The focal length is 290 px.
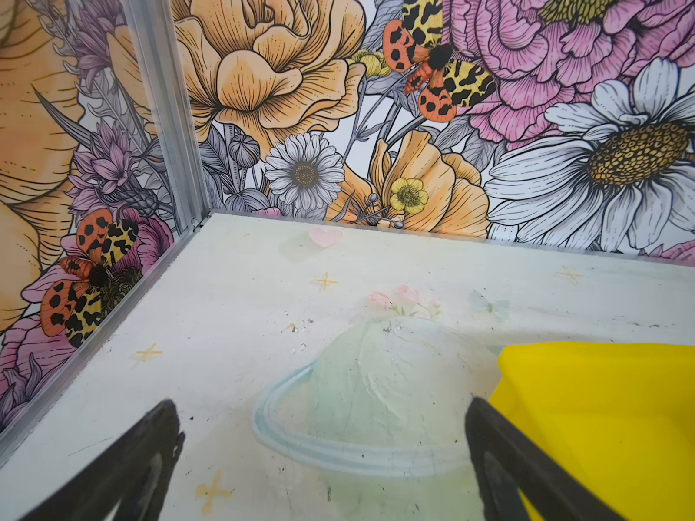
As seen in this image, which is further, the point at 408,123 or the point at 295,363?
the point at 408,123

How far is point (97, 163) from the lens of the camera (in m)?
0.31

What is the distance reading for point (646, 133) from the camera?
0.40m

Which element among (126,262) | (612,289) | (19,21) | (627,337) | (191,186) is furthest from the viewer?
(191,186)

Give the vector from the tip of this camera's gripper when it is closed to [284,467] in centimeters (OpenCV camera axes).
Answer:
(-3.8, 9.2, 11.8)

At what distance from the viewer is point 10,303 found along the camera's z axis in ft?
0.77

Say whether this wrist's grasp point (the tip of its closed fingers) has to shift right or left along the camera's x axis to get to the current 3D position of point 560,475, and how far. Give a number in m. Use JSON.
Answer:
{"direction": "right", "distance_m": 0.055}

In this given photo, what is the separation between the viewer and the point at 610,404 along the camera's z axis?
0.26 m

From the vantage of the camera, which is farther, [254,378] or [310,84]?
[310,84]

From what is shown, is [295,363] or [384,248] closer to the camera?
[295,363]

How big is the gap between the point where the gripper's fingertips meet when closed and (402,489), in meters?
0.16

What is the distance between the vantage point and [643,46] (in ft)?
1.14

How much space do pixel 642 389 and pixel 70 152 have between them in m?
0.54

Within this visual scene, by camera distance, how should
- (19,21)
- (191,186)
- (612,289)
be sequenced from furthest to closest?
(191,186)
(612,289)
(19,21)

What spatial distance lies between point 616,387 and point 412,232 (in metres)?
0.31

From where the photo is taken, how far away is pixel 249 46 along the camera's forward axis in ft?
1.21

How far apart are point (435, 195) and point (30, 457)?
50.8 centimetres

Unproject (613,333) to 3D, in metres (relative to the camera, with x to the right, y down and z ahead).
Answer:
(0.286, 0.074, 0.346)

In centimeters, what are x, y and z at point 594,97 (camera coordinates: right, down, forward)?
(30.0, -18.6, 37.8)

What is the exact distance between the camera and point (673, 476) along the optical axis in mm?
237

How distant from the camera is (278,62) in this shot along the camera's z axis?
37.8 centimetres

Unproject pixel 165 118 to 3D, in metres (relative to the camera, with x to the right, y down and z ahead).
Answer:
(-0.261, -0.190, 0.393)

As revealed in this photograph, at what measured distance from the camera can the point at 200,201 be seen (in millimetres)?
484

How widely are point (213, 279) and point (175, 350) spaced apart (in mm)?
97

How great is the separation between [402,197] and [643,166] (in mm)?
313

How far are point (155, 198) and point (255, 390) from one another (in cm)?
32.1

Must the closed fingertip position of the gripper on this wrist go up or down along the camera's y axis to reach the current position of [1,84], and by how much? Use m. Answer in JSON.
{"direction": "up", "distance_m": 0.180}
